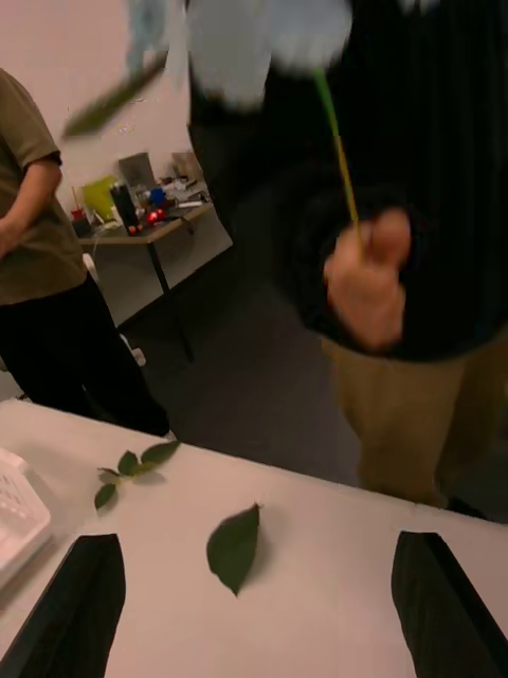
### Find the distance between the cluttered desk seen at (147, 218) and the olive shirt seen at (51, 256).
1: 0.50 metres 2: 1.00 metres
2: 1.00 metres

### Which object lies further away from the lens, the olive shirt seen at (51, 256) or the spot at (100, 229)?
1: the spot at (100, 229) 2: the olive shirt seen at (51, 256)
1: the spot at (100, 229)

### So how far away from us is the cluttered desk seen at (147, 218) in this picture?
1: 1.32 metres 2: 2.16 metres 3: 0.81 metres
2: 2.16 metres

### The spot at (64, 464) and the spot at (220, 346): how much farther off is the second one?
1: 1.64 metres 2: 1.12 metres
1: 1.64 metres

